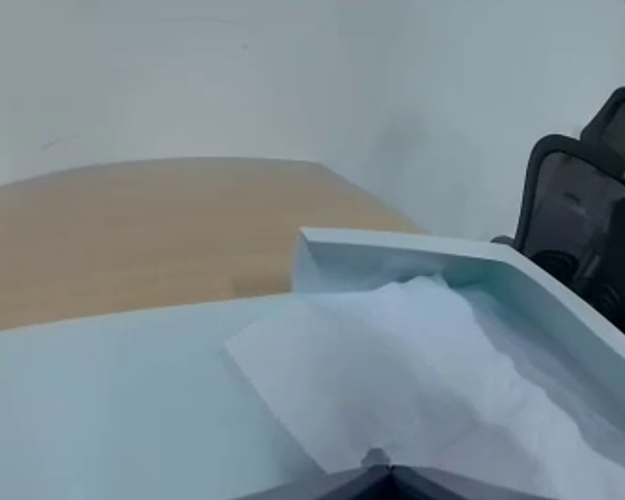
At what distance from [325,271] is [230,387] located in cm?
10.6

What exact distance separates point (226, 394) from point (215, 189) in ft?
1.370

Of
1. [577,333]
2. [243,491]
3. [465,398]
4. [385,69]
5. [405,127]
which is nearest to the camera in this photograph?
[243,491]

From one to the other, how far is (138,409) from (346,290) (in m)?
0.165

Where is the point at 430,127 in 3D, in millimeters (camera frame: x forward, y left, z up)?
(910, -371, 433)

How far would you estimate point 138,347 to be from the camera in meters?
0.177

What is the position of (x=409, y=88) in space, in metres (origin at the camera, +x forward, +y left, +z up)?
(0.828, -0.267, 0.514)

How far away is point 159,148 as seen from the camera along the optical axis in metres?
0.683

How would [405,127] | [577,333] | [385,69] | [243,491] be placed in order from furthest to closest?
[405,127] > [385,69] > [577,333] > [243,491]

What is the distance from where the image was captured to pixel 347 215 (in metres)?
0.468

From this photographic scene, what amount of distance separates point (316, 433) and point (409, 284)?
0.147 metres

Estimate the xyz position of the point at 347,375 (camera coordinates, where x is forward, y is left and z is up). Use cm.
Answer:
(15.5, -1.9, -7.4)

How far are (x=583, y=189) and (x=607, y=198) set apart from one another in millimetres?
61

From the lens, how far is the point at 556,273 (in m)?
0.586

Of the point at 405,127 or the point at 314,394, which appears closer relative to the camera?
the point at 314,394

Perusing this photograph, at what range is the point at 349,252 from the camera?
20.9cm

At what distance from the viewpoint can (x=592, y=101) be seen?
3.593 ft

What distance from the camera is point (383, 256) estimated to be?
0.216m

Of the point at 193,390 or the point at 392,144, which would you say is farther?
the point at 392,144

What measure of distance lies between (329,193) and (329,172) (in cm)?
18.6

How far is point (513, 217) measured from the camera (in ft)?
4.077

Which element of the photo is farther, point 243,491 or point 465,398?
point 465,398

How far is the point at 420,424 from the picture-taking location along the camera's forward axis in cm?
12.5
